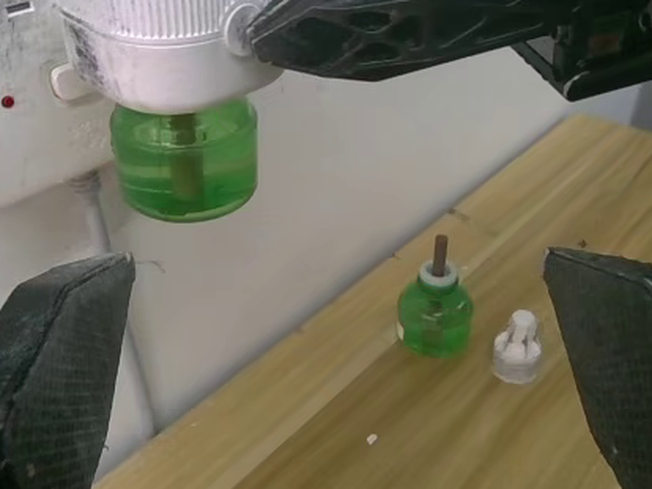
Prompt: In Hebrew reading order, which of the green liquid bottle seen at [185, 165] or the dark wick seen at [440, 239] would be read last?
Response: the green liquid bottle

Prompt: In an unmirrored copy of the camera image, which side of the green liquid bottle seen at [185, 165] would the small white cap seen at [517, 346] appear on: left or right?
Response: right

Prompt: In top-left-origin pixel coordinates, would checking whether the y of the dark wick seen at [440, 239] is below the y of the small white cap seen at [517, 346] numerically return true?
Response: yes

Prompt: If the small white cap seen at [517, 346] slid sideways at a constant speed, which way, left or right, would get it out of the photo sooner?
Response: right

